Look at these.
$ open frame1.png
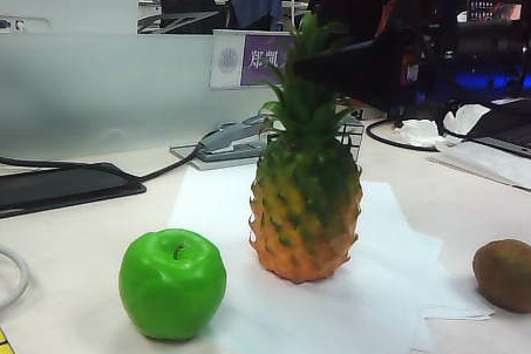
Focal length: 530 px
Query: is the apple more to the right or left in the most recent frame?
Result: left
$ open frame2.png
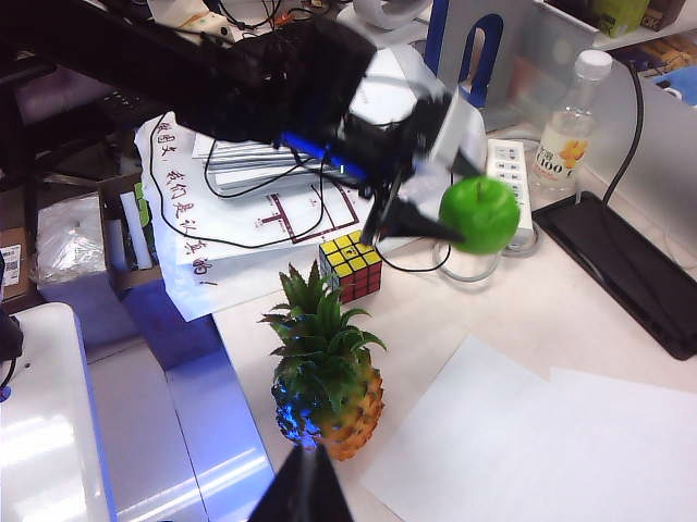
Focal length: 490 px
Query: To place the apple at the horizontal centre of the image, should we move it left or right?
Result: left
